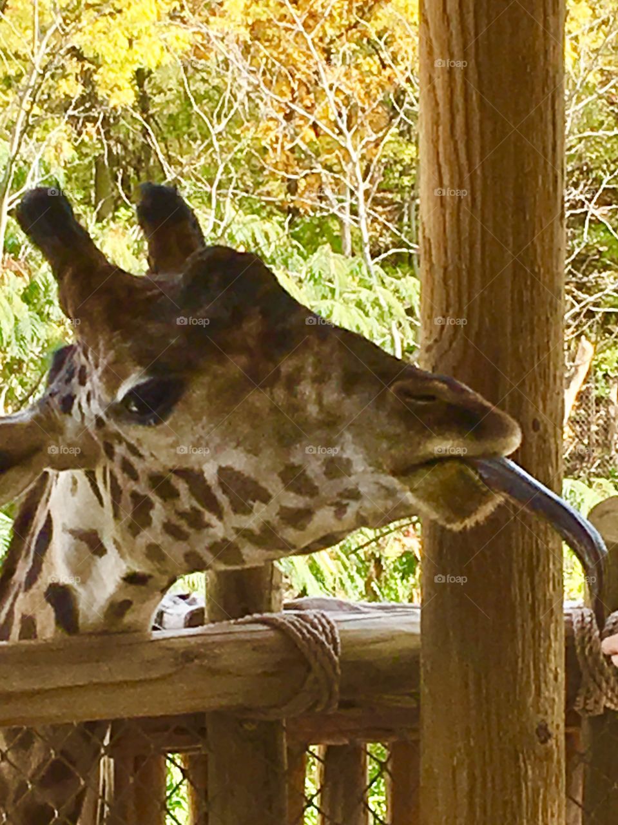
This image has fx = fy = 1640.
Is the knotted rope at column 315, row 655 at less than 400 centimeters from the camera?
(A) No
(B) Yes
B
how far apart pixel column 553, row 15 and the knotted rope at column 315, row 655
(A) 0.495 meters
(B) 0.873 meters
B
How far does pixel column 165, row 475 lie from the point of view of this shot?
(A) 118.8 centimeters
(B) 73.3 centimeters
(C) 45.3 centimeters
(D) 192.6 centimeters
D
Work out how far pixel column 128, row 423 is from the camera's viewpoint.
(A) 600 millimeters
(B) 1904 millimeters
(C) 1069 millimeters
B
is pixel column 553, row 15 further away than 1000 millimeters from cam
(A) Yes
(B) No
A
